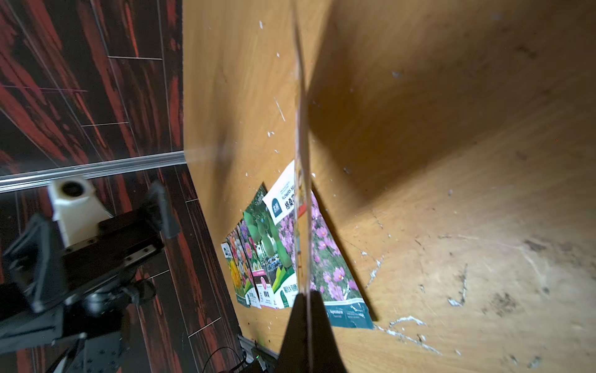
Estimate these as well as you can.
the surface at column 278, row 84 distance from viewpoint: 23.0 centimeters.
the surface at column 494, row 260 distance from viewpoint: 11.1 centimeters.
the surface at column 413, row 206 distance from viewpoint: 14.0 centimeters.
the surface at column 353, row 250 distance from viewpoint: 19.4 centimeters.
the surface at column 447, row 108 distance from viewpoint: 11.3 centimeters.
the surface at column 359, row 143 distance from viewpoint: 16.3 centimeters.
